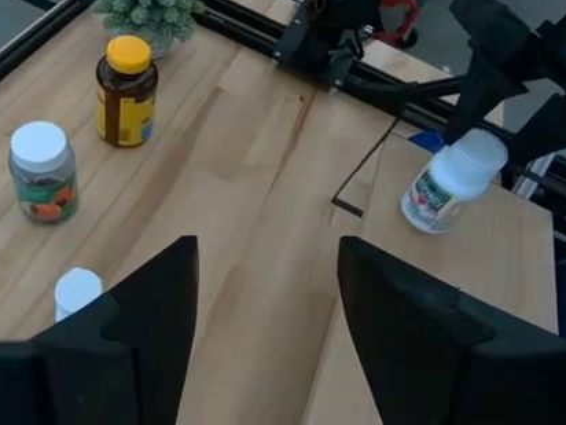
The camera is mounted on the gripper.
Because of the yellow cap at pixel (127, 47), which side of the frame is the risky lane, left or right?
left
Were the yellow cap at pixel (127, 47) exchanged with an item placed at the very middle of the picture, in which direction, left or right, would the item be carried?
left
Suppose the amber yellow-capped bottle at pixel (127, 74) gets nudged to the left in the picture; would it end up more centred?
no
